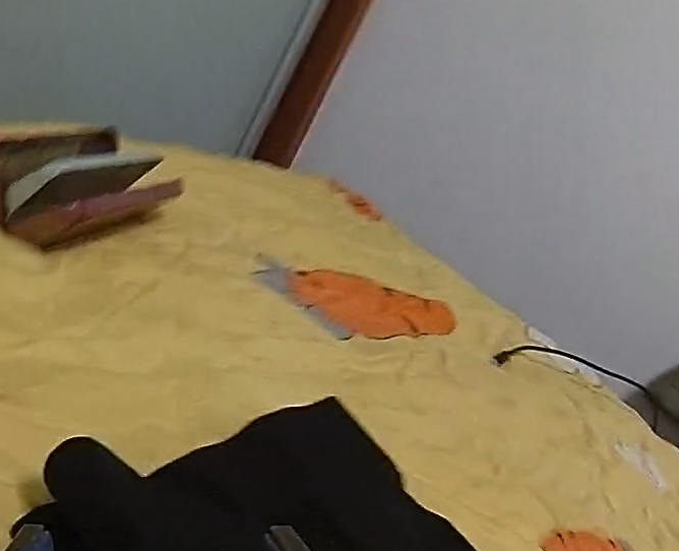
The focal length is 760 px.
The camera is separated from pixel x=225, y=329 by 14.9 in.
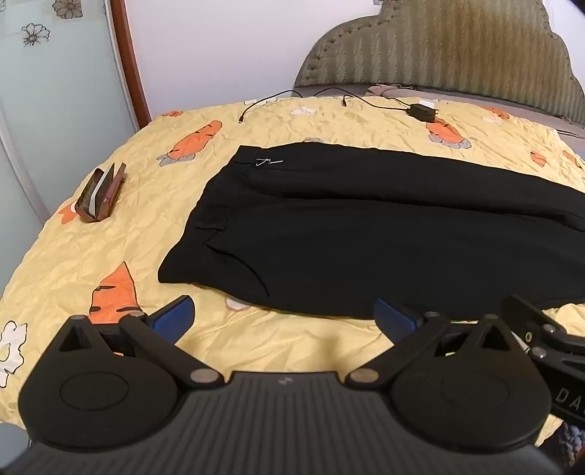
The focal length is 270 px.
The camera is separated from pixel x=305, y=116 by 25.0 in.
